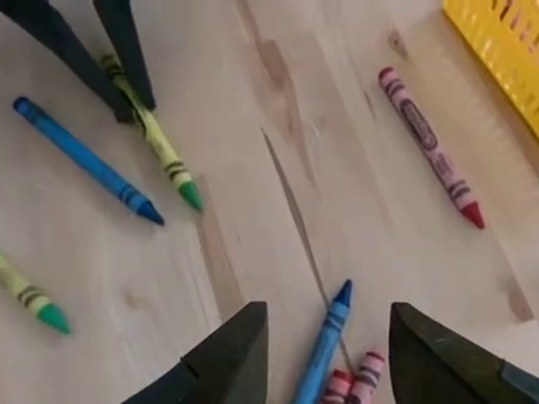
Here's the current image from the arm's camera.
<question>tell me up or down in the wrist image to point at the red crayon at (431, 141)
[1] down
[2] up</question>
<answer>[2] up</answer>
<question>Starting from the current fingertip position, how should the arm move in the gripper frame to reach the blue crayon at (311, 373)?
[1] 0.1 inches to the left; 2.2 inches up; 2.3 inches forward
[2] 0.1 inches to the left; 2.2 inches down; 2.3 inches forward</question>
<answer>[2] 0.1 inches to the left; 2.2 inches down; 2.3 inches forward</answer>
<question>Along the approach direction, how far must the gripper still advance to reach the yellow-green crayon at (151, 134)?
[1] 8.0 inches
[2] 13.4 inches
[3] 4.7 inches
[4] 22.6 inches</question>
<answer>[3] 4.7 inches</answer>
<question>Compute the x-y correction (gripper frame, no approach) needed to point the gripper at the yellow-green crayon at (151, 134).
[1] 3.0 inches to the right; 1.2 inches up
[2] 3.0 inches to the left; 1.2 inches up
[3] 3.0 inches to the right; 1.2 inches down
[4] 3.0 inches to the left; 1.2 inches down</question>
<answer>[2] 3.0 inches to the left; 1.2 inches up</answer>
